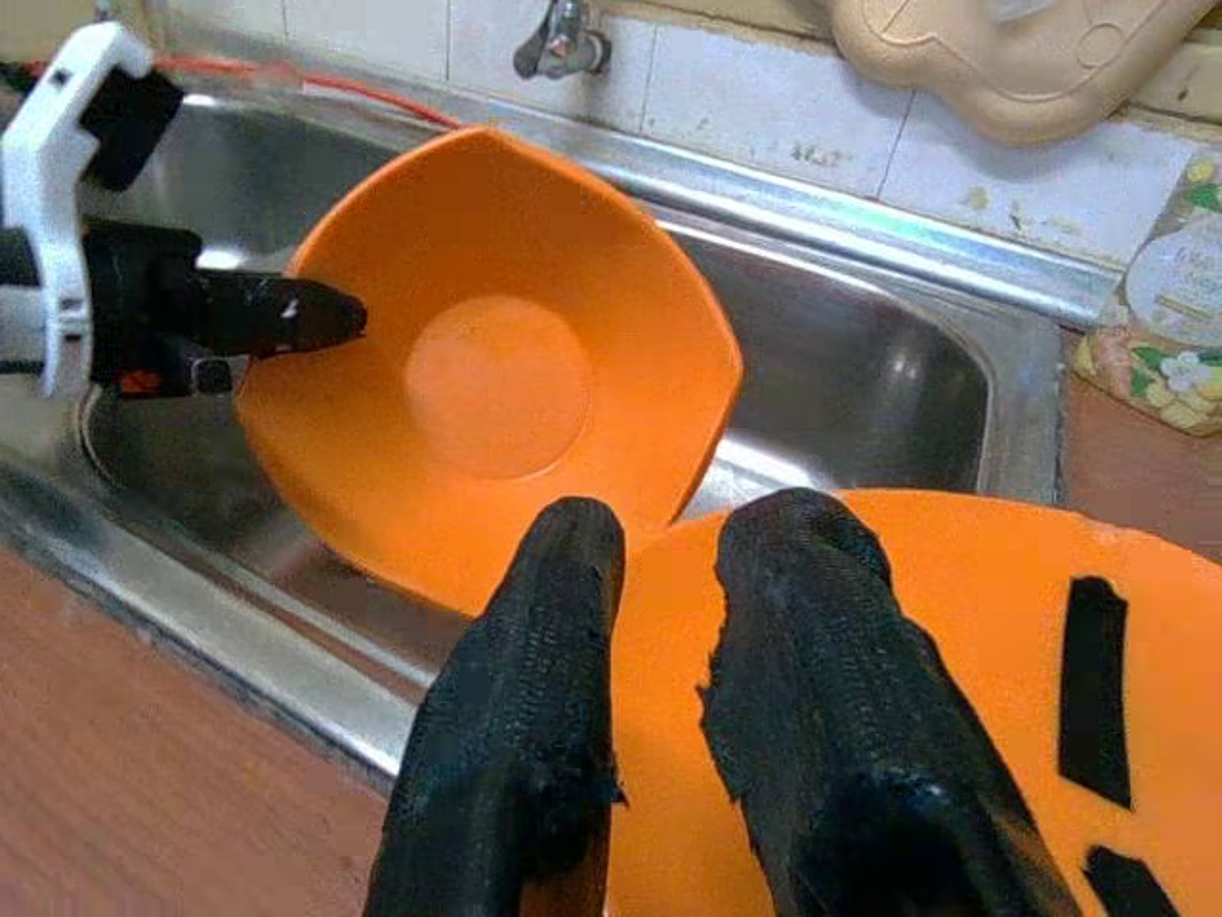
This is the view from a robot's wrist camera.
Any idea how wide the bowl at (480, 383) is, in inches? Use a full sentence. Width-wise, the bowl at (480, 383) comes in at 6.4 inches.
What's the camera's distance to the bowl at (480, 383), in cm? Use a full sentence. Relative to the camera, the bowl at (480, 383) sits at a depth of 35.6 centimetres.
